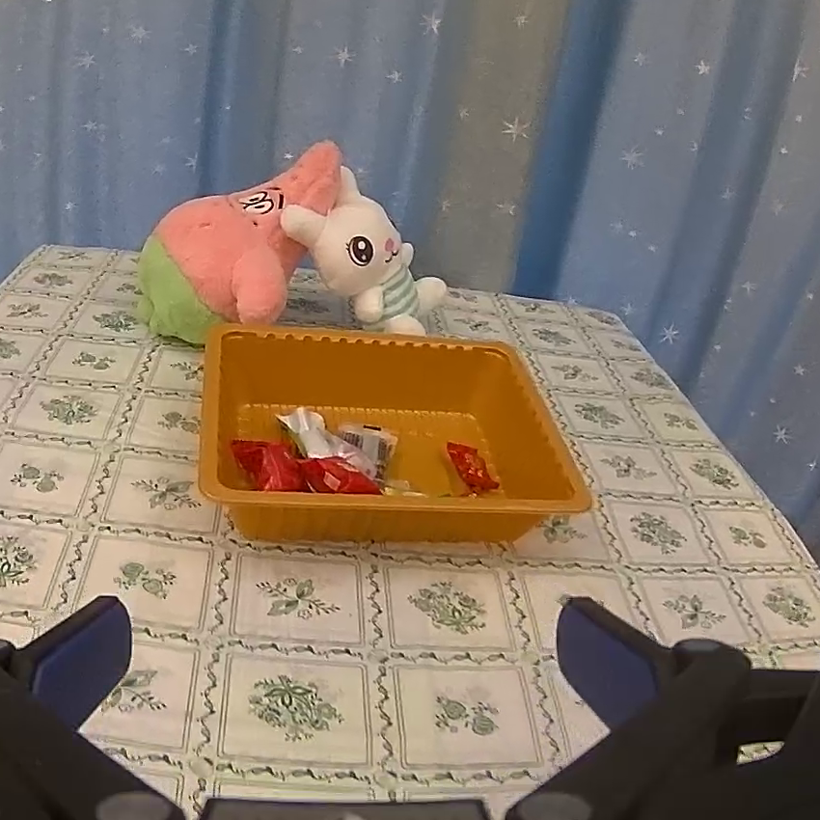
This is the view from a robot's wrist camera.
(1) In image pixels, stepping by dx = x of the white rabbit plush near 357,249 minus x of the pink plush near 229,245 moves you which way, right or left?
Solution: right
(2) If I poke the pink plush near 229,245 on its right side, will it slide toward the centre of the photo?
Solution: no
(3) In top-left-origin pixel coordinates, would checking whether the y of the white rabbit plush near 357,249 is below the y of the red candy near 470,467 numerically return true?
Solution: yes
